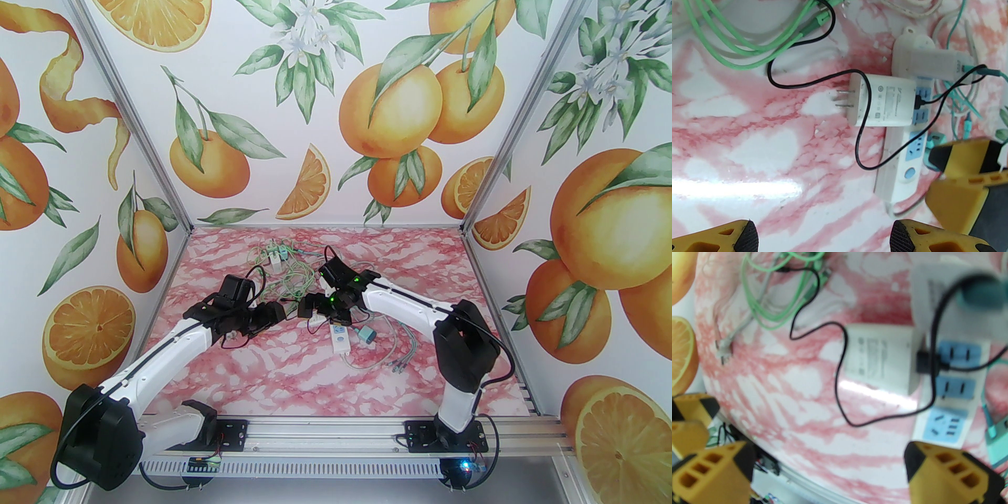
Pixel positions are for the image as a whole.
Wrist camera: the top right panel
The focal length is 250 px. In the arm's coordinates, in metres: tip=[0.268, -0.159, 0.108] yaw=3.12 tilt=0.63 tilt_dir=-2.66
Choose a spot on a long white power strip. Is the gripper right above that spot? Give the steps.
Long white power strip: at (906, 161)
Where the gripper would land: (735, 149)
Error right in the image ~ 0.172 m
Error up in the image ~ -0.037 m
Image right, in the arm's axes = (cos(yaw), sin(yaw)) = (cos(3.12), sin(3.12)) = (-1.000, 0.022)
Image up, in the arm's axes = (-sin(yaw), cos(yaw)) = (-0.022, -1.000)
Move = error right * image right + error up * image up = 0.172 * (-1.000, 0.022) + (-0.037) * (-0.022, -1.000) = (-0.171, 0.041) m
New position = tip + move = (0.268, -0.159) + (-0.171, 0.041) = (0.097, -0.118) m
Distance to move = sqrt((-0.171)**2 + 0.041**2) = 0.176 m
Lined up (within 0.02 m)? 0.176 >= 0.02, so no
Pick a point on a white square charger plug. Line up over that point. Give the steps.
White square charger plug: at (884, 101)
Where the gripper would land: (735, 149)
Error right in the image ~ 0.120 m
Error up in the image ~ 0.032 m
Image right, in the arm's axes = (cos(yaw), sin(yaw)) = (cos(3.12), sin(3.12)) = (-1.000, 0.022)
Image up, in the arm's axes = (-sin(yaw), cos(yaw)) = (-0.022, -1.000)
Move = error right * image right + error up * image up = 0.120 * (-1.000, 0.022) + 0.032 * (-0.022, -1.000) = (-0.121, -0.029) m
New position = tip + move = (0.268, -0.159) + (-0.121, -0.029) = (0.147, -0.188) m
Distance to move = sqrt((-0.121)**2 + (-0.029)**2) = 0.124 m
Lined up before moving (within 0.02 m)? 0.124 >= 0.02, so no
